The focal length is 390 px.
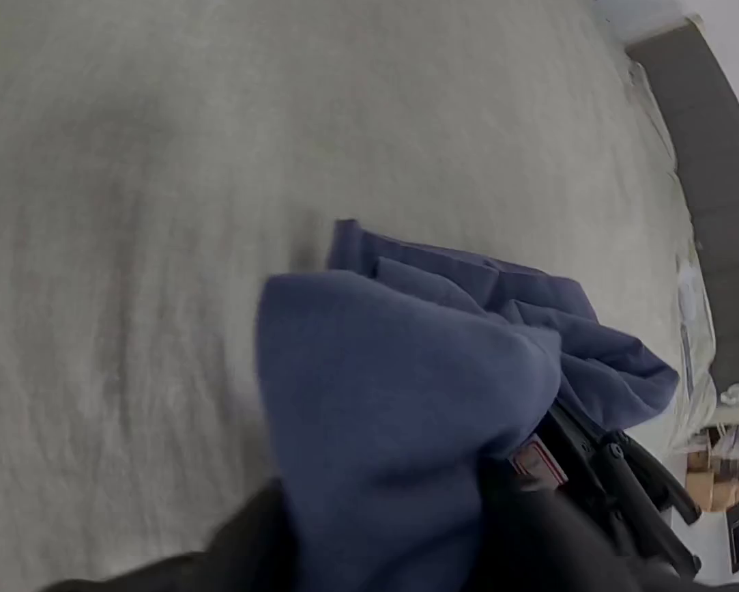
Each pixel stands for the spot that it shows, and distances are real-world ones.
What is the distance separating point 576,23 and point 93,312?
74.2 centimetres

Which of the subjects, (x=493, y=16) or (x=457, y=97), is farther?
(x=493, y=16)

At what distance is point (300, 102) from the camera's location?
0.125 meters

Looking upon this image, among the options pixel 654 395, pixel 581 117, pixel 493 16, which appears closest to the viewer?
pixel 654 395

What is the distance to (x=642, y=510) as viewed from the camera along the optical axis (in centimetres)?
9.5

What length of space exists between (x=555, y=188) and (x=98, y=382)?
29.1 centimetres

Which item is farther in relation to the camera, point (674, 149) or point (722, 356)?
point (674, 149)

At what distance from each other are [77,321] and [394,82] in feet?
0.503

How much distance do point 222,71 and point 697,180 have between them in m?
1.095

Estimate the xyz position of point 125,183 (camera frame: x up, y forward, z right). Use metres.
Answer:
(0.029, 0.087, -0.065)

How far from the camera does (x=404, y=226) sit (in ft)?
0.493

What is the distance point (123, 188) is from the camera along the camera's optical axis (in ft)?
0.284

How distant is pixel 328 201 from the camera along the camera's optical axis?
128 millimetres

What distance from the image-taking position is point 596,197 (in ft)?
1.061

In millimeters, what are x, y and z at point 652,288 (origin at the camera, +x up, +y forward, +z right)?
(11, 450, 400)

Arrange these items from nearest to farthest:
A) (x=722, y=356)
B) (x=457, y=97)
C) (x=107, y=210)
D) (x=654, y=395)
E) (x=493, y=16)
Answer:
(x=107, y=210)
(x=654, y=395)
(x=457, y=97)
(x=493, y=16)
(x=722, y=356)

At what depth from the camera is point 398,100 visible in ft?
0.522

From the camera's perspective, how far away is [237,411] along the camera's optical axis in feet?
0.323

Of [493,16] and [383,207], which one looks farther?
[493,16]

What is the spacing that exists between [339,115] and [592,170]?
311mm

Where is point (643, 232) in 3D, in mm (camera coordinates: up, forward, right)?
(91, 451, 385)

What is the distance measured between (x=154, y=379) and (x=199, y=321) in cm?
1.9

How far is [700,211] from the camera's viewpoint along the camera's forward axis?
0.708 m
